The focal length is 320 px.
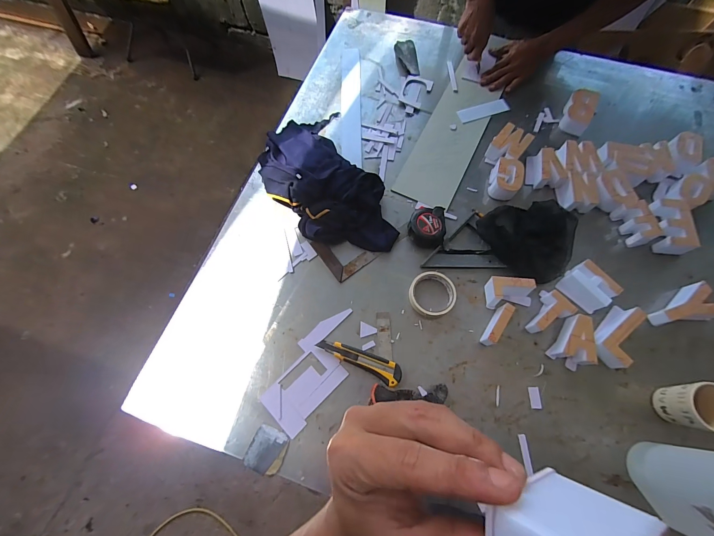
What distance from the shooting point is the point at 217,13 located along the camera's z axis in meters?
1.92

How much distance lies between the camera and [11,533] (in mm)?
1207

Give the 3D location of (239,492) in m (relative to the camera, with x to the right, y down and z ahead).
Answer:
(-0.463, 0.881, 1.250)

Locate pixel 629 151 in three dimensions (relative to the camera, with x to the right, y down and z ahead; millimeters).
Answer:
(635, -272, 741)

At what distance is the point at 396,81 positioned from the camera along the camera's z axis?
87.7 centimetres

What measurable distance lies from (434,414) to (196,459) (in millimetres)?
1472

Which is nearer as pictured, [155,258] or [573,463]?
[573,463]

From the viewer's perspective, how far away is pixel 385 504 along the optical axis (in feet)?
0.54

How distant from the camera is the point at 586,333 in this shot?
1.919 feet

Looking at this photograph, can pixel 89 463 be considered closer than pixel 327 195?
No

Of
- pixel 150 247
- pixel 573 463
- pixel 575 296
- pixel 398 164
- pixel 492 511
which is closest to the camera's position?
pixel 492 511

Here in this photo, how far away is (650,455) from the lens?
1.656 ft

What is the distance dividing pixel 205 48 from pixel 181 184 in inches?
35.13

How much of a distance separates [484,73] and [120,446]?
6.132 feet

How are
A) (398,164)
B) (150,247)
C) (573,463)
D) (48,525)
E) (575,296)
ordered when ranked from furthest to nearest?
1. (150,247)
2. (48,525)
3. (398,164)
4. (575,296)
5. (573,463)

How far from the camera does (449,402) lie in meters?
0.58

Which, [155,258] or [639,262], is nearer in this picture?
[639,262]

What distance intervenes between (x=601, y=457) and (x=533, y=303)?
28.1 centimetres

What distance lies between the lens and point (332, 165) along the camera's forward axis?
0.69m

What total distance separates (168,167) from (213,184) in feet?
0.79

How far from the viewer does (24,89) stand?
192.2 cm

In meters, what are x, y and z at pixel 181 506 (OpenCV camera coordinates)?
(-0.671, 0.911, 1.213)

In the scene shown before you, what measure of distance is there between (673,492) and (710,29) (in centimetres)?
187.4
